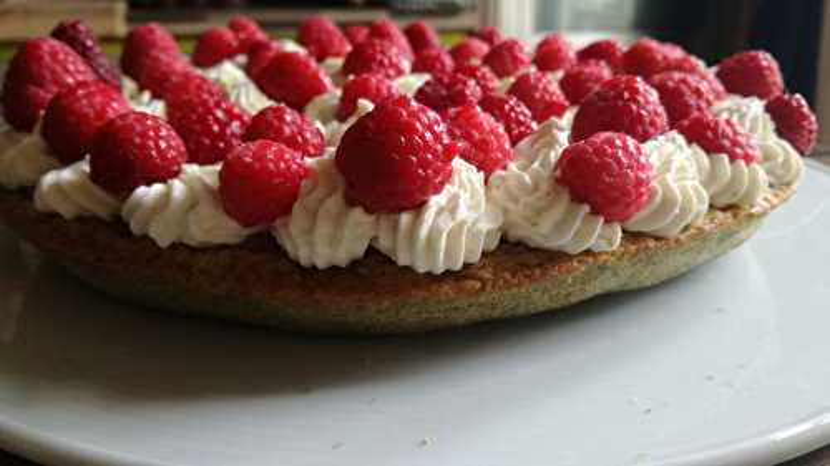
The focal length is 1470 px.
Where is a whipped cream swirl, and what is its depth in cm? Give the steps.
Pixel: (546, 201)
Opposite edges: (517, 146), (583, 249)
Size in the image = sqrt((583 - 517)^2 + (249 - 146)^2) = 122 px
True size: about 2.3 cm
Distance from the camera = focal length * true size / size in the image = 1470 * 2.3 / 122 = 27.7 cm
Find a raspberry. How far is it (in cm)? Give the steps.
Pixel: (395, 156)
Opposite edges: (346, 194), (442, 121)
Size in the image = sqrt((442 - 346)^2 + (194 - 121)^2) = 121 px
True size: about 2.2 cm
Distance from the camera = focal length * true size / size in the image = 1470 * 2.2 / 121 = 26.7 cm
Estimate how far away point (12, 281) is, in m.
0.31
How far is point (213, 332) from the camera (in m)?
0.29
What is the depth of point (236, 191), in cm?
27.0
